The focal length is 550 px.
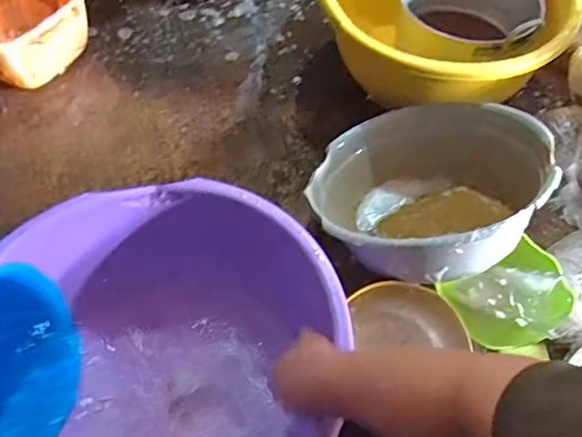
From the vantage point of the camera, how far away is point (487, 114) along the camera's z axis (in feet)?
2.634

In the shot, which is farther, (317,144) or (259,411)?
(317,144)

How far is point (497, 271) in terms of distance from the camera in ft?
2.412

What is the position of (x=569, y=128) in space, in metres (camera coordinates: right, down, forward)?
(0.466, -0.150, 0.899)

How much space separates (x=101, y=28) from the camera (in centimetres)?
113.1

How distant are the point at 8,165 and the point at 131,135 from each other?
204mm

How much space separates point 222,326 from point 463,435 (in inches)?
17.52

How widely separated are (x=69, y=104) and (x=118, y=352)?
501mm

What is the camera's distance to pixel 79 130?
39.53 inches

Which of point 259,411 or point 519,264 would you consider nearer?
point 259,411

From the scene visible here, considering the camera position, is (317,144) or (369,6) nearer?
(317,144)

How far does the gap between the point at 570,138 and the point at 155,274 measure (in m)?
0.695

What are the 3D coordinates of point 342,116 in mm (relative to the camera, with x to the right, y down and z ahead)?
(92, -178, 975)

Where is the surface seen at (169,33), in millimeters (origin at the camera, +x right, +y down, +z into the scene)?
(-236, -360, 1127)

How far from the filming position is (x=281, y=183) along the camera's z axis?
91.9 cm

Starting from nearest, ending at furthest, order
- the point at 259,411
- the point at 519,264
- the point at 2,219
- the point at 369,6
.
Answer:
the point at 259,411, the point at 519,264, the point at 2,219, the point at 369,6

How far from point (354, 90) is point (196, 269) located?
1.570 ft

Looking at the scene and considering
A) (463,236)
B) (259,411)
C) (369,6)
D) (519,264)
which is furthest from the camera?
(369,6)

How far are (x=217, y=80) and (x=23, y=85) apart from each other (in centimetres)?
32.8

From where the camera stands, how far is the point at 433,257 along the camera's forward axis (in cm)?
64.6

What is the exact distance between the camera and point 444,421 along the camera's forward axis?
1.133 ft

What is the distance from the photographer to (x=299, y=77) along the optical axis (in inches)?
41.12

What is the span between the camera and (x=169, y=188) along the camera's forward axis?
71.5 centimetres
